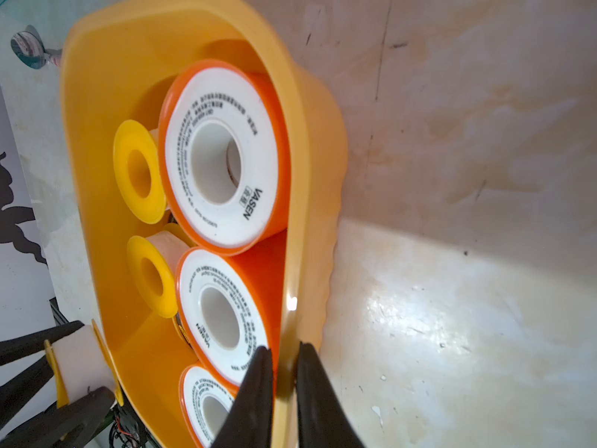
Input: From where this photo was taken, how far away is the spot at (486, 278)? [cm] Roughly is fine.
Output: Around 11 cm.
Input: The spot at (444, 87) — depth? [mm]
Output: It's 100 mm away.
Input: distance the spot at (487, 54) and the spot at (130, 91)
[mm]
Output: I get 181 mm.
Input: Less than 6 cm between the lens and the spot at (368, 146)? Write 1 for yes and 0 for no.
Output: 0
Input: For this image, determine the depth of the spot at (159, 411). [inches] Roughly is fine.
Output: Roughly 8 in from the viewpoint.
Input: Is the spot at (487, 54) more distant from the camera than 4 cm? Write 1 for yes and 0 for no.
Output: 1
